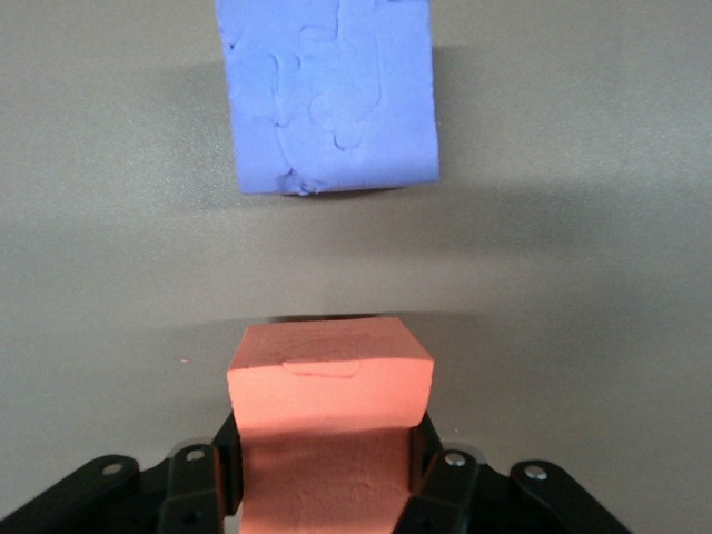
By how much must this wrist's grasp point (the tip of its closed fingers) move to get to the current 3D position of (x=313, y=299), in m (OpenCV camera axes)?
(-0.011, -0.050, 0.032)

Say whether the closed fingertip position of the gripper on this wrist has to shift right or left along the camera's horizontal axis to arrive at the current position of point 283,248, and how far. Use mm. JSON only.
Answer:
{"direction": "left", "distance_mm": 24}

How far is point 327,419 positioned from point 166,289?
105mm

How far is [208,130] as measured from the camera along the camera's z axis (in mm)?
184

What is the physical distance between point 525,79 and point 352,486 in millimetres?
172

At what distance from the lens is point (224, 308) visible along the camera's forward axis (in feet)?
0.646

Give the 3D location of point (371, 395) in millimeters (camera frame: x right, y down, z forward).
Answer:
(4, 39, 135)

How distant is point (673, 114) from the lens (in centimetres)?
18.2

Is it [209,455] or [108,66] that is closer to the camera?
[209,455]

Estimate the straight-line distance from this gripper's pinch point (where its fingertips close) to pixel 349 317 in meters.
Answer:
0.053

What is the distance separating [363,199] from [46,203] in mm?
140

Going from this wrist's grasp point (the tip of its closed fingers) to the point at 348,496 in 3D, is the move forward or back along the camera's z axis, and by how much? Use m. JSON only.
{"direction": "back", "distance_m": 0.023}

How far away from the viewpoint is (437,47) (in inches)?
7.00

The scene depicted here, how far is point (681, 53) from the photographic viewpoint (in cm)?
17.8

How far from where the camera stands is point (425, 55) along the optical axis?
0.124 m

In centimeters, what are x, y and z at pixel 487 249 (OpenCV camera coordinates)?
(5.7, -1.0, 19.2)

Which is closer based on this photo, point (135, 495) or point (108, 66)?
point (135, 495)

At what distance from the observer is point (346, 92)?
12.5cm

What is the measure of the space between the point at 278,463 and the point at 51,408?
140 millimetres

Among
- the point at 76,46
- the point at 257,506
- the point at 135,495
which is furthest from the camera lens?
the point at 76,46

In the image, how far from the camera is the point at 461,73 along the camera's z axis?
0.589 feet

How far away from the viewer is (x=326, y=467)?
13.9cm

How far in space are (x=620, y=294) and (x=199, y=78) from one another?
208 millimetres

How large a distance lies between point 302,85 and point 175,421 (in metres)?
0.167

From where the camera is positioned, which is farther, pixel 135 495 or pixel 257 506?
pixel 257 506

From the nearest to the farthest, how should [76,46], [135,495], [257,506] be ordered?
1. [135,495]
2. [257,506]
3. [76,46]

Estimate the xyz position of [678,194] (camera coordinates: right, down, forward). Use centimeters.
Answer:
(14.0, -3.4, 18.8)
